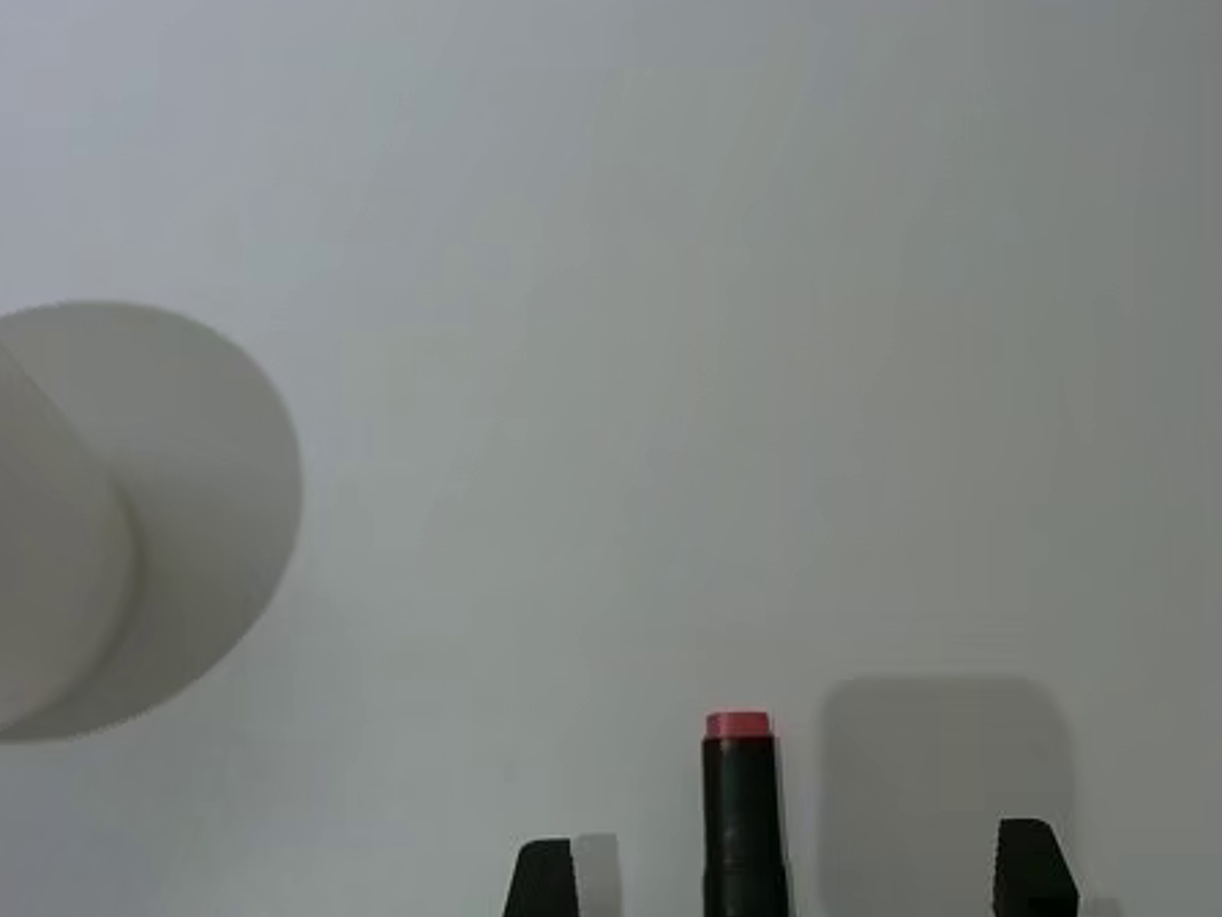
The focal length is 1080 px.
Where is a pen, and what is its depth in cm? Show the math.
Pixel: (746, 880)
Endpoints: (705, 905), (789, 900)
Apparent size = √((789 - 705)² + (905 - 900)²) = 84 px
Real size ≈ 1.5 cm
Depth = focal length · real size / apparent size = 1080 · 1.5 / 84 = 19.3 cm
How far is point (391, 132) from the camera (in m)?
0.255
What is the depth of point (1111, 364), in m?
0.254
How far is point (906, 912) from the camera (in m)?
0.209
